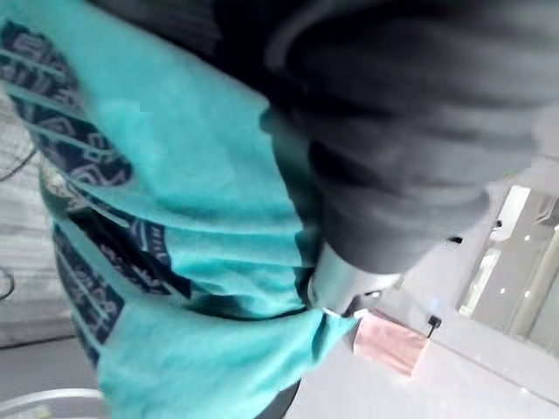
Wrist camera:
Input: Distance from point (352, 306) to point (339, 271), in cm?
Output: 2.3
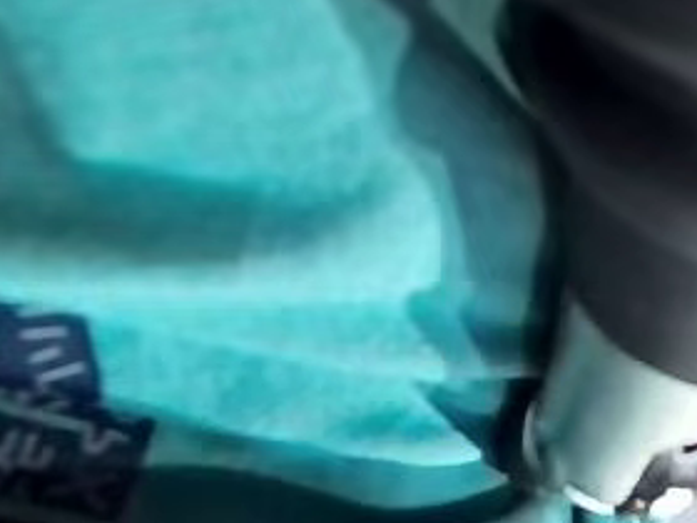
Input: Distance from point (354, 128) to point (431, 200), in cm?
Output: 1.1
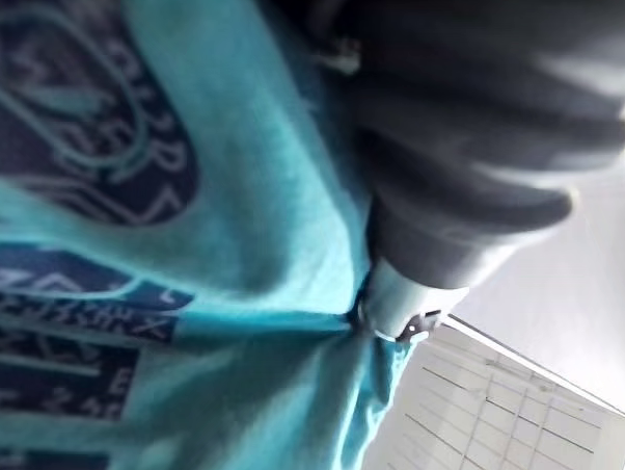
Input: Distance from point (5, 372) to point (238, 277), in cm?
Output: 4.7
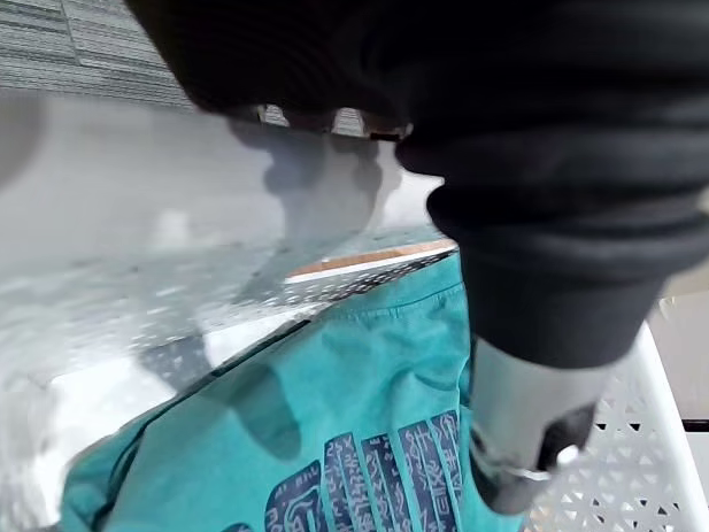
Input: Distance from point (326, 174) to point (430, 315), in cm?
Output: 14.8
